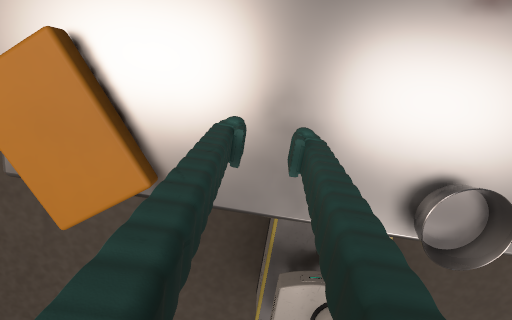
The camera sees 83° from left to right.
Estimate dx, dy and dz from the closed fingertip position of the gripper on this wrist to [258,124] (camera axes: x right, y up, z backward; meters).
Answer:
(-0.007, 0.053, -0.247)

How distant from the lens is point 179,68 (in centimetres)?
52.7

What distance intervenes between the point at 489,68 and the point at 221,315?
1750mm

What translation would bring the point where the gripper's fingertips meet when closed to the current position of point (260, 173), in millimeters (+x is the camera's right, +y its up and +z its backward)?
(-3, -42, -274)

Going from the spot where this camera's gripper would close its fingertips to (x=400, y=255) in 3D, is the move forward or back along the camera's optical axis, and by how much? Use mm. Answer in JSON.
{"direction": "back", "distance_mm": 199}

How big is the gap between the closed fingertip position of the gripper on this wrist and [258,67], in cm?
26.7

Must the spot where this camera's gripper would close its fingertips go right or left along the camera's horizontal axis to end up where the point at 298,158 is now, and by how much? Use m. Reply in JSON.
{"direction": "right", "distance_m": 0.028}

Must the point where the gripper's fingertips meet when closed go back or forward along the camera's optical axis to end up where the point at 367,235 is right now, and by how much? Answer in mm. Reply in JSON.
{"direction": "back", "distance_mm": 189}

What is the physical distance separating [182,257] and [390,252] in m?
0.07

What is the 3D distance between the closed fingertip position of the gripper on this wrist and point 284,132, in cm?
25.6

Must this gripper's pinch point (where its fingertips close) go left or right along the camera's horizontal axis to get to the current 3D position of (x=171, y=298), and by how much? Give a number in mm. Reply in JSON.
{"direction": "left", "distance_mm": 38}

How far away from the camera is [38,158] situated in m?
0.53

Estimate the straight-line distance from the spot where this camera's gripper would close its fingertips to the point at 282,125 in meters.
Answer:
0.25

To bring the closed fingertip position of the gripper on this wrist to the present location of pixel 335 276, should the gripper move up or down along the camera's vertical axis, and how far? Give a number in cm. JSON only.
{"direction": "down", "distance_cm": 5.9}

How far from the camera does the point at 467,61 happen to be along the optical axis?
50.5cm

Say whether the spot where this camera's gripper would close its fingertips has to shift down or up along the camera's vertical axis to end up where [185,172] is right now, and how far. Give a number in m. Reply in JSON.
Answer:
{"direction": "down", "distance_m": 0.021}

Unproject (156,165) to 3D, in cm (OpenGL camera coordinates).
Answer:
(-20.0, -1.1, -58.1)

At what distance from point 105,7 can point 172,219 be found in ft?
1.79

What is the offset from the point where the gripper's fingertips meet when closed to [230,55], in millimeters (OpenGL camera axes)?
(-58, 173, -215)

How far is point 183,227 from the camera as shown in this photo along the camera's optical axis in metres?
0.10
